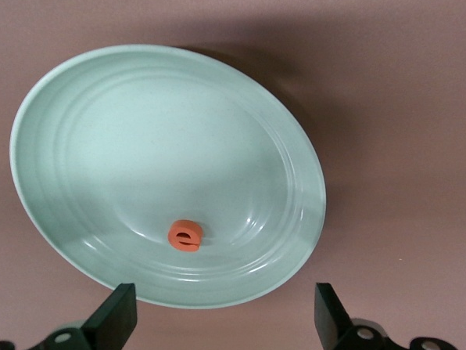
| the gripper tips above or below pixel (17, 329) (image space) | Above. |
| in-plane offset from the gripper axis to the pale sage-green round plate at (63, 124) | 10.3cm to the left; 9.1cm up. |
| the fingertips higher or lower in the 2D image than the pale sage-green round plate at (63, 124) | Lower. |
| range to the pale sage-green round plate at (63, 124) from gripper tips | 14.1cm. |
